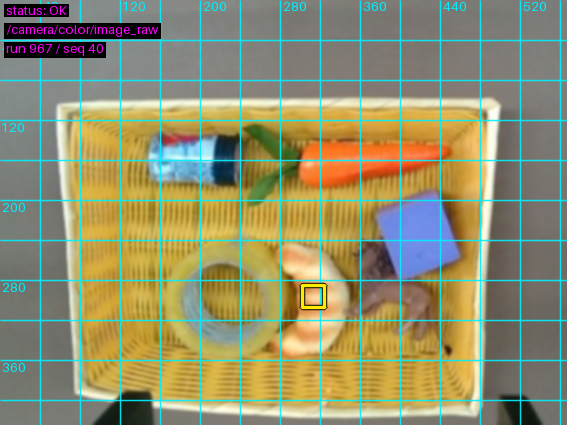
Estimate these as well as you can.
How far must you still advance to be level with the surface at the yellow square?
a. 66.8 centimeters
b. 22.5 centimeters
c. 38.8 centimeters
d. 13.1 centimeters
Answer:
c
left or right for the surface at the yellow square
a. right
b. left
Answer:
b
